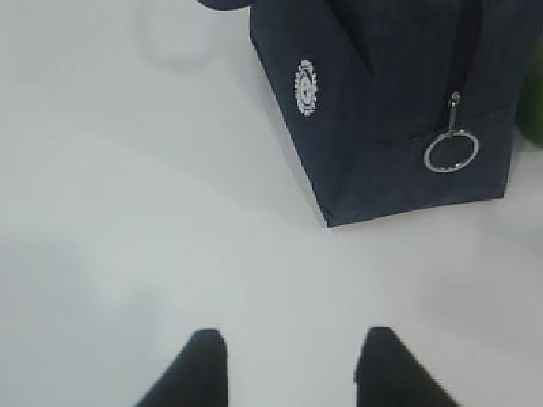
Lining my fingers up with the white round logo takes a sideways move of 1.3 centimeters to the right.
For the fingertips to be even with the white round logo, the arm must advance 32.9 centimeters.
